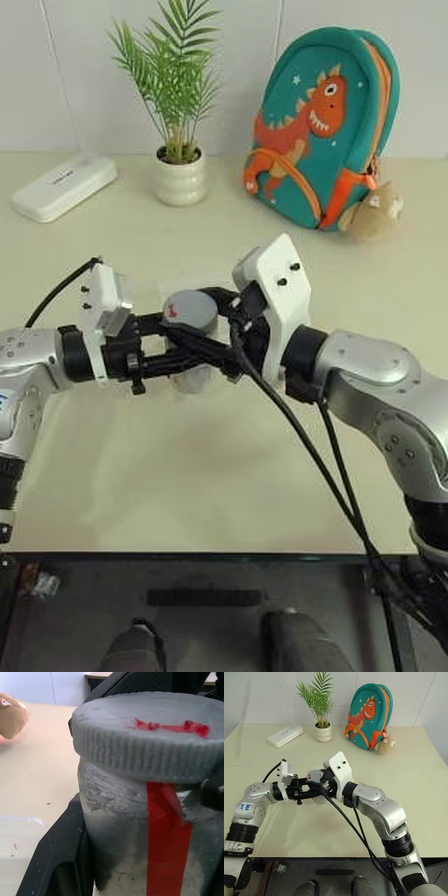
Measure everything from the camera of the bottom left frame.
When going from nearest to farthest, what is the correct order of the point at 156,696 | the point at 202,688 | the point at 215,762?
the point at 215,762, the point at 156,696, the point at 202,688

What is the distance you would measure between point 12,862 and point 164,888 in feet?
0.677

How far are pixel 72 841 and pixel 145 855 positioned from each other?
0.020 metres

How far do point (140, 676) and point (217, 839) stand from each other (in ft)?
0.219

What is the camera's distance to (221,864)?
0.207ft

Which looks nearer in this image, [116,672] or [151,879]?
[151,879]

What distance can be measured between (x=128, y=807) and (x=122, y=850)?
1.3cm

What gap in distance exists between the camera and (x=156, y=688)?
9.8 centimetres

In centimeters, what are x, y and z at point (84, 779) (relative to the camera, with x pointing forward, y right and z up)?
(6.1, -0.7, 0.1)

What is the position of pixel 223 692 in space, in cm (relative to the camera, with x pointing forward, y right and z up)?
(10.6, 5.5, 4.5)

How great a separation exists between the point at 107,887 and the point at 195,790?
0.041 meters

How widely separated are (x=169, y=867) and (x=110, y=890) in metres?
0.022

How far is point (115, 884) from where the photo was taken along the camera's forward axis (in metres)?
0.067

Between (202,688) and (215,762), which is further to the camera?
(202,688)

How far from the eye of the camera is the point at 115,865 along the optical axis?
64 mm

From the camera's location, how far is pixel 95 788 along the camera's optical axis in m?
0.058

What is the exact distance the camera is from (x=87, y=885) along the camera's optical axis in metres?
0.070

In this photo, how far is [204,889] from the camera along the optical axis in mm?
67

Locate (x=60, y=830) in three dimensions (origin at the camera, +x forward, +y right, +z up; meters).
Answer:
(0.068, -0.015, -0.013)

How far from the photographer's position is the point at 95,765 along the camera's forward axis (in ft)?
0.186

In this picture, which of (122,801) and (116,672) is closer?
(122,801)

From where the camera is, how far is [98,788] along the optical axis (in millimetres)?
58

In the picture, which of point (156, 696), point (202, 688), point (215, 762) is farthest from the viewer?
point (202, 688)
